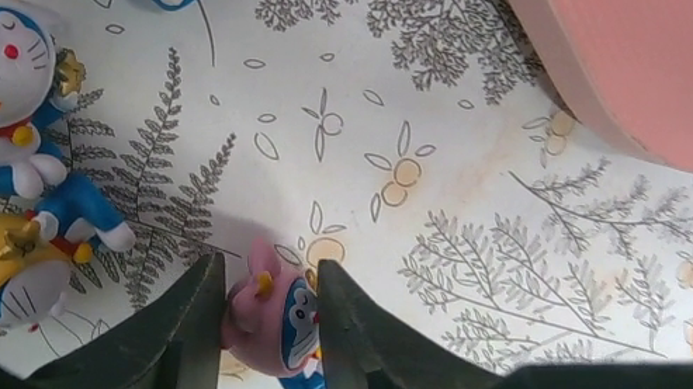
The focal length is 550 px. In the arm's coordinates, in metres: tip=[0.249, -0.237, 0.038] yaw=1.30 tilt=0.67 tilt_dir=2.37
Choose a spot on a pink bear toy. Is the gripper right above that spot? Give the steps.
Pink bear toy: at (271, 332)
Where the gripper would land: (269, 270)
Error right in the image ≈ -0.003 m
Error up in the image ≈ -0.013 m
Image right, in the arm's axes = (cos(yaw), sin(yaw)) = (cos(1.30), sin(1.30)) = (0.267, 0.964)
Image up, in the arm's axes = (-sin(yaw), cos(yaw)) = (-0.964, 0.267)
Move = error right * image right + error up * image up = -0.003 * (0.267, 0.964) + (-0.013) * (-0.964, 0.267) = (0.012, -0.006) m
Target = tip + move = (0.249, -0.237) + (0.012, -0.006) = (0.261, -0.243) m
Distance to move = sqrt(0.012^2 + (-0.006)^2) = 0.013 m
Lined up (within 0.02 m)? 0.013 < 0.02, so yes
